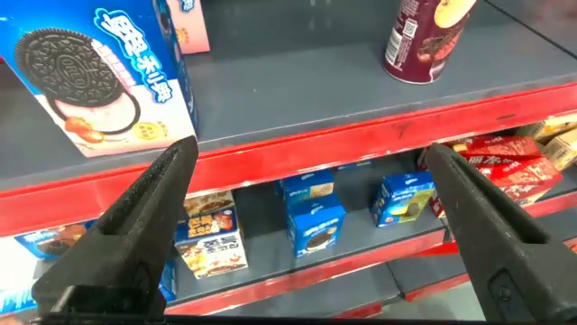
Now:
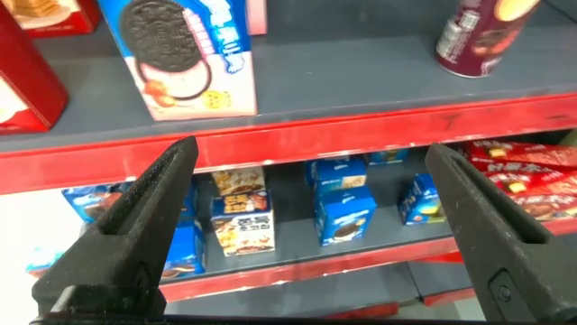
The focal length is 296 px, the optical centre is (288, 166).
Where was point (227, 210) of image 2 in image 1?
[191, 234]
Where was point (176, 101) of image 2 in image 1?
[105, 136]
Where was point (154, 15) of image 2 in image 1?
[58, 49]
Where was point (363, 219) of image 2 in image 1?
[334, 227]
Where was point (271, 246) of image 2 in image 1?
[244, 264]
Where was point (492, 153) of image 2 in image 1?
[455, 148]
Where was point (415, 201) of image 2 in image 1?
[384, 204]
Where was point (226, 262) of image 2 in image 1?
[199, 285]
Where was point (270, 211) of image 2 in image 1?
[237, 230]
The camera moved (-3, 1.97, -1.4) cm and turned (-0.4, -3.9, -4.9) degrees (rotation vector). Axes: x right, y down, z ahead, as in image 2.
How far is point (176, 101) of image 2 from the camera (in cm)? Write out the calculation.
Match in image 1: (105, 136)
Lens distortion: small
With the camera's turn undone = (105, 136) rotated by (0.4, 3.9, 4.9) degrees = (135, 121)
Disparity in x = 135 − 176 = -41 px
Pixels from centre = 135 − 288 = -153 px
Depth = (focal length × move right − pixels from centre × move ahead) ÷ disparity = (296 × (-3) − (-153) × (-1.4)) ÷ (-41) = (-888 − 214.2) ÷ (-41) = -1102.2 ÷ (-41) = 26.9 cm
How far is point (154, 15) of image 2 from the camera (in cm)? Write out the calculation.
Match in image 1: (58, 49)
Lens distortion: small
With the camera's turn undone = (58, 49) rotated by (0.4, 3.9, 4.9) degrees = (98, 35)
Disparity in x = 98 − 154 = -56 px
Pixels from centre = 98 − 288 = -190 px
Depth = (focal length × move right − pixels from centre × move ahead) ÷ disparity = (296 × (-3) − (-190) × (-1.4)) ÷ (-56) = (-888 − 266) ÷ (-56) = -1154 ÷ (-56) = 20.6 cm
